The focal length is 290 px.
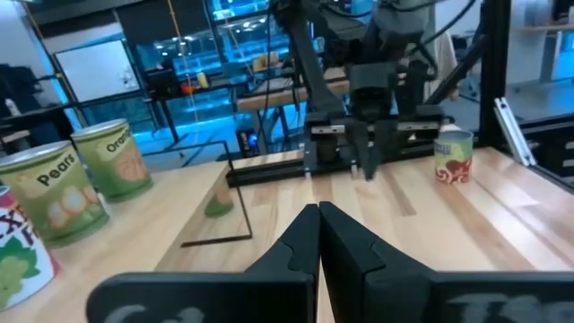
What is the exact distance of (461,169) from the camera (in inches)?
20.69

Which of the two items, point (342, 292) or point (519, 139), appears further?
point (519, 139)

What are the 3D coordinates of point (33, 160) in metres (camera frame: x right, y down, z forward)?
(-0.249, -0.004, 0.279)

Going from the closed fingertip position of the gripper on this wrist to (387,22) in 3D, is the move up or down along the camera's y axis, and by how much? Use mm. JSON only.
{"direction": "up", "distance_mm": 199}

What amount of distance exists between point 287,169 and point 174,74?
366.1 cm

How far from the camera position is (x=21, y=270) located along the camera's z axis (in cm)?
23.3

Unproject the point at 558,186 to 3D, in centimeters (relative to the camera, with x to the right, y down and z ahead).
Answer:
(44.1, 3.6, 47.2)

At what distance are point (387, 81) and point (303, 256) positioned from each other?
341 millimetres

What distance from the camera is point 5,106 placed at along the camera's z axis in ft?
10.115

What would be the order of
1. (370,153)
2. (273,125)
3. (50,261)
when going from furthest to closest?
(273,125)
(370,153)
(50,261)

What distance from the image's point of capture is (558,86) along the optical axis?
342.1 centimetres

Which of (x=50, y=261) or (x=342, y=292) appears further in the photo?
(x=50, y=261)

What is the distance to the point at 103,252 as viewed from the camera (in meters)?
0.278

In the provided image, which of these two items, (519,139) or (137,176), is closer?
(137,176)

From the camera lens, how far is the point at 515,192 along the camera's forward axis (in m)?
0.479

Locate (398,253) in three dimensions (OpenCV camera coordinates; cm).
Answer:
(2.5, 2.1, 6.7)

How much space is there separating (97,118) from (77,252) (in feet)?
16.249

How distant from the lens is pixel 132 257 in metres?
0.261

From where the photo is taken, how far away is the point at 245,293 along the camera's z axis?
0.036 meters

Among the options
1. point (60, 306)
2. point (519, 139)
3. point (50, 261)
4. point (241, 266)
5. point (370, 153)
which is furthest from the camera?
point (519, 139)

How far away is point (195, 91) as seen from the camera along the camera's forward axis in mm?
3887

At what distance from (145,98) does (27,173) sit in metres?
4.305

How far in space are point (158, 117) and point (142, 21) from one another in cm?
139.1

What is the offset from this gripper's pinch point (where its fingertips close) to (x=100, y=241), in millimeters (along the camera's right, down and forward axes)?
(-206, 61, 188)

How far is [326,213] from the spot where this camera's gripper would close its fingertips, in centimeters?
1.5

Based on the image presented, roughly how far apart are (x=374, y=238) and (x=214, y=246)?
0.479 m

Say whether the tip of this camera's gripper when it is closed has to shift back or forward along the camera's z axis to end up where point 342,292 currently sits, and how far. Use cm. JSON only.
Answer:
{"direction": "back", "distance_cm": 3.4}
